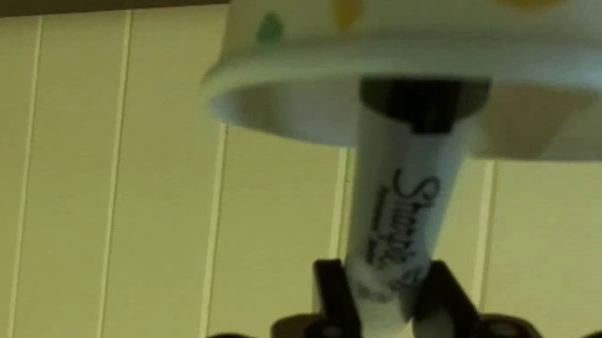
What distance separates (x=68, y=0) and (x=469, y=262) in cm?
29.0

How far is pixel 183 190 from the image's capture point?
419 mm

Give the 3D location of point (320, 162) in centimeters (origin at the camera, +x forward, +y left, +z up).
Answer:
(38.2, -1.1, 0.3)

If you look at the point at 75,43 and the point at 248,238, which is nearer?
the point at 248,238

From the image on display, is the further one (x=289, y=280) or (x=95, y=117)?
(x=95, y=117)

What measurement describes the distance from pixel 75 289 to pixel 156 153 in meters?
0.116

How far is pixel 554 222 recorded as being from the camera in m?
0.330

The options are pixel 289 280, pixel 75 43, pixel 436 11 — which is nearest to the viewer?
pixel 436 11

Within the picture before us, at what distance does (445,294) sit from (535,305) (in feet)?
0.688

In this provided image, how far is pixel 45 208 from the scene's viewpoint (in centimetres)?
46.5

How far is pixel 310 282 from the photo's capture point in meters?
0.378

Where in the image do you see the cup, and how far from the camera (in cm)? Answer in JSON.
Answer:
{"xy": [478, 12], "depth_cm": 8.2}

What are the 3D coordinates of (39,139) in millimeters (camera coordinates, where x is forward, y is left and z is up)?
(472, 192, 22)

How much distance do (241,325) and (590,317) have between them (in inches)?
7.59

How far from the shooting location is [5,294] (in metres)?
0.474

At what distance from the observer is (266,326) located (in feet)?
1.269

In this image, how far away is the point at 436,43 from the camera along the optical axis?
0.082 meters

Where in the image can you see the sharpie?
(400,206)

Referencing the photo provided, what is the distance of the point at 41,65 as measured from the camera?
1.564ft
